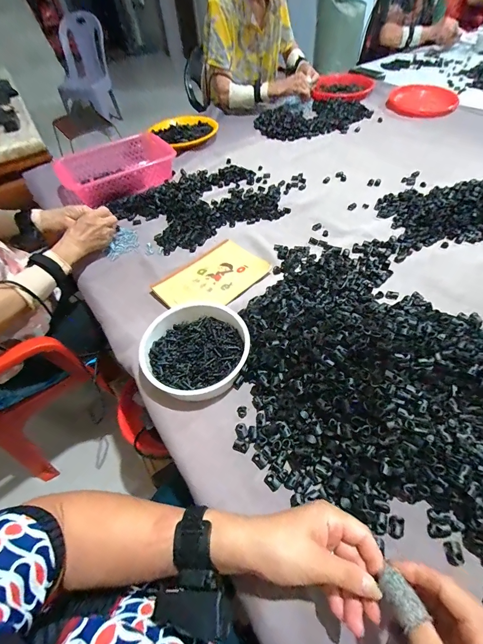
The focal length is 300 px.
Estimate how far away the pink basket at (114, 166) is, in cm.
85.6
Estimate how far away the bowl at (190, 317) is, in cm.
48.4
